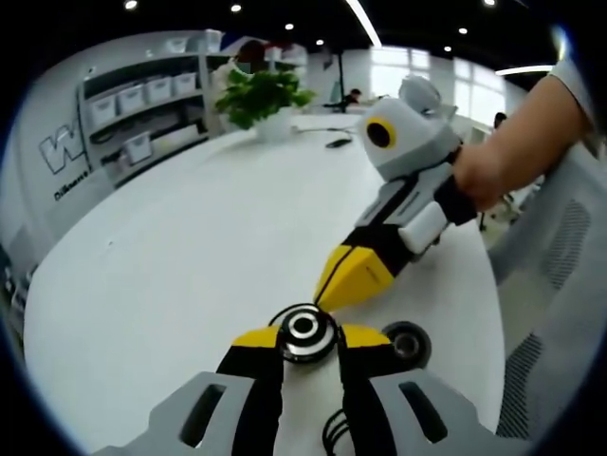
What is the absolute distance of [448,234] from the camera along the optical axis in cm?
21.8

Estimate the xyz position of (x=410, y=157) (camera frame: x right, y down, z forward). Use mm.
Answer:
(81, -61, 138)

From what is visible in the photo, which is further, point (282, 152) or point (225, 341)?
point (282, 152)

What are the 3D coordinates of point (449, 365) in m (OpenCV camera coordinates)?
(0.107, 0.100, 0.100)

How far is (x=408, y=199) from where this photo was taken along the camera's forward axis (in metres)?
0.127

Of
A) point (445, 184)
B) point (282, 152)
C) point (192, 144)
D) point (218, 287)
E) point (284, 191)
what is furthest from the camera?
point (192, 144)

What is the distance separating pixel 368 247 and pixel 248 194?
0.273m

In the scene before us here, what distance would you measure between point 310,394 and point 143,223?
0.406 meters

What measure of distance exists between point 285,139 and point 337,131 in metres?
0.237

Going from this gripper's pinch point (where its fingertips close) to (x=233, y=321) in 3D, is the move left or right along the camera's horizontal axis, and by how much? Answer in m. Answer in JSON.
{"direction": "left", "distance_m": 0.067}

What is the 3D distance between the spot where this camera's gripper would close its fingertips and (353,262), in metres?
0.047

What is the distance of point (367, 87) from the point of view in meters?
3.853

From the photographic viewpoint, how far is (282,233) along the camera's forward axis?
0.245 m

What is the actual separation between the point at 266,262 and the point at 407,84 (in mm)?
215

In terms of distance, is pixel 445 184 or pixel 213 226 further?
pixel 213 226

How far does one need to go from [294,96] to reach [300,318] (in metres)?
0.712

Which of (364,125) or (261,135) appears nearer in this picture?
(364,125)

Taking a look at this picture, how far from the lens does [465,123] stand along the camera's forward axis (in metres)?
3.185

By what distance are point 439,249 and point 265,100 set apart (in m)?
0.670

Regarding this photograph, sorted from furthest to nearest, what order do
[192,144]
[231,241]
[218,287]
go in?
[192,144]
[231,241]
[218,287]

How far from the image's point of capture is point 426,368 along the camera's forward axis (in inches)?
4.10

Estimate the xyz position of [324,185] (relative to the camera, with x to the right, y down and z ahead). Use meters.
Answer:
(0.029, -0.083, 0.342)

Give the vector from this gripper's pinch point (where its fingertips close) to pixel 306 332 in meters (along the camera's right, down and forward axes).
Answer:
(-0.004, 0.008, 0.010)

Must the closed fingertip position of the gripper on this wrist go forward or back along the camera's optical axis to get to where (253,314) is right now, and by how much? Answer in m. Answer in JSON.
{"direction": "forward", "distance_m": 0.042}

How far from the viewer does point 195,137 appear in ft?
6.733

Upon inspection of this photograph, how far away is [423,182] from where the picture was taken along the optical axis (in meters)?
0.126

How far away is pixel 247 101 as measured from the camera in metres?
0.564
